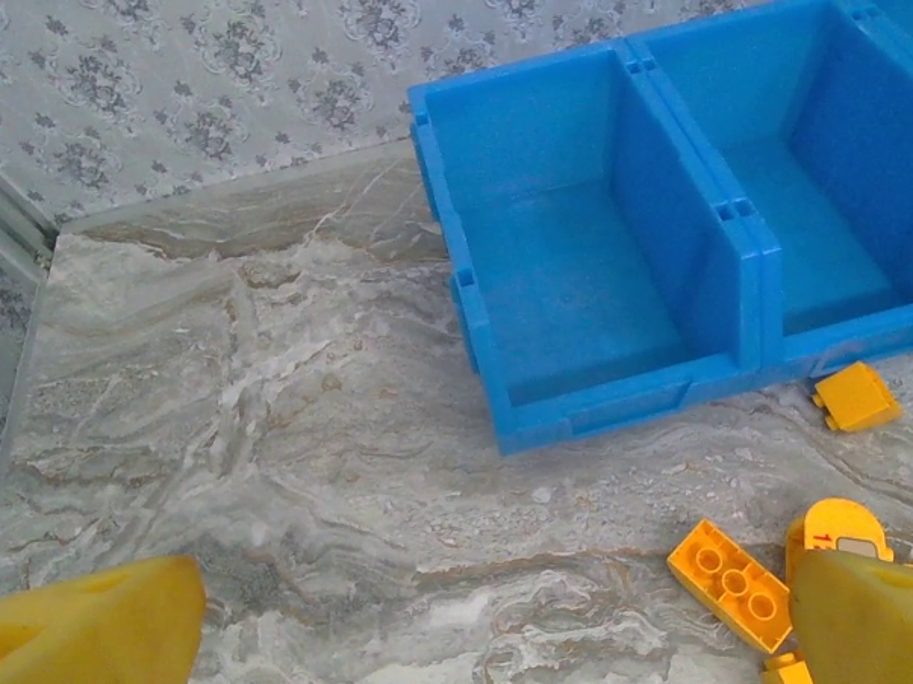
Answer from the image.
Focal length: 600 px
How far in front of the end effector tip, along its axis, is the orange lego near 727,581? about 16.4 cm
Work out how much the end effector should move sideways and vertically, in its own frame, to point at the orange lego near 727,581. right 12.5 cm / down 16.6 cm
